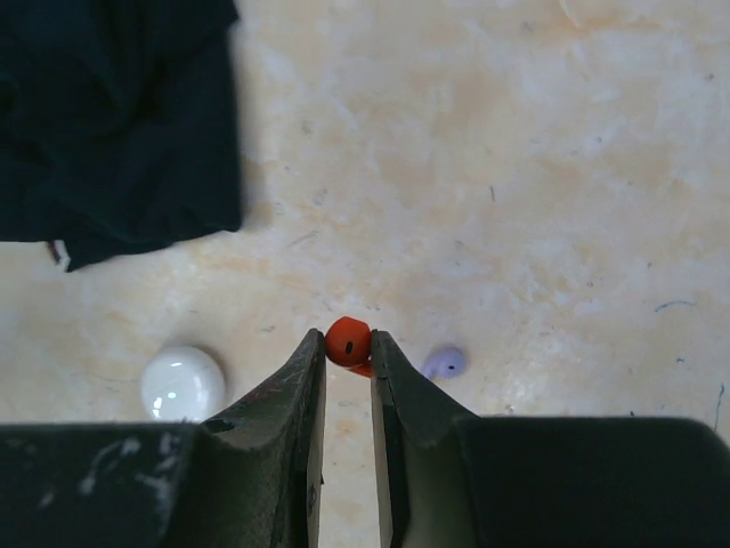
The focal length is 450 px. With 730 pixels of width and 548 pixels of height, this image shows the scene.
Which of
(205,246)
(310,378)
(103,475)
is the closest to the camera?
(103,475)

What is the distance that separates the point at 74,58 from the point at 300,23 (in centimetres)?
11.2

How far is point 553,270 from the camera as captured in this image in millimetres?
226

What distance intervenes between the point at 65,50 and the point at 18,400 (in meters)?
0.227

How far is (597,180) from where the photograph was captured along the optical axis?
0.219m

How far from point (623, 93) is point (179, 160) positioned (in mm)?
220

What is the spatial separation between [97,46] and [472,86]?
0.180 meters

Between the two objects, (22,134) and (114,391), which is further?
(114,391)

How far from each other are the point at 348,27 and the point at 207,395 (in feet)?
0.700

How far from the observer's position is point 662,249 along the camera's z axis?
0.216 metres

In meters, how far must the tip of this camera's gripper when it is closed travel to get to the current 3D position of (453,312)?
0.101

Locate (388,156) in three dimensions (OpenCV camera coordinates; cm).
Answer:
(1.2, -6.4, 23.7)

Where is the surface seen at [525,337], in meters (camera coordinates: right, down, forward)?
(0.083, 0.031, 0.231)

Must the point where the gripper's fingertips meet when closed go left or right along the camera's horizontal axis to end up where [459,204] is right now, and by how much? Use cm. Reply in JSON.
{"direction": "right", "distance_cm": 5.3}

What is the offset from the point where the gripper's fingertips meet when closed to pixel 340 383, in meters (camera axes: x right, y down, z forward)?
(-0.010, 0.039, 0.102)

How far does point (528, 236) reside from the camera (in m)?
0.227

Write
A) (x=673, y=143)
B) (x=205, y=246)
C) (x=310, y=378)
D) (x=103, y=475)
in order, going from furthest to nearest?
(x=205, y=246), (x=673, y=143), (x=310, y=378), (x=103, y=475)

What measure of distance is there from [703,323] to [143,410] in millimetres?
315

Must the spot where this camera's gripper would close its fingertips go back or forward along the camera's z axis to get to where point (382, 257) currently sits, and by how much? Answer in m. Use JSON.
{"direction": "forward", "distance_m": 0.092}

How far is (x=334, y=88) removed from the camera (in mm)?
239

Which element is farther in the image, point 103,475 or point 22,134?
point 22,134

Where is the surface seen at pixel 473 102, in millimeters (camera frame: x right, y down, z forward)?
(56, -89, 227)

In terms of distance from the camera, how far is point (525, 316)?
0.230 meters

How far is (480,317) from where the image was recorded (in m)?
0.234

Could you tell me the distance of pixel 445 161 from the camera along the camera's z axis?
231 mm

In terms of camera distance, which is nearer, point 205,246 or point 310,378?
point 310,378

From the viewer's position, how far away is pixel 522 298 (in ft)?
0.752
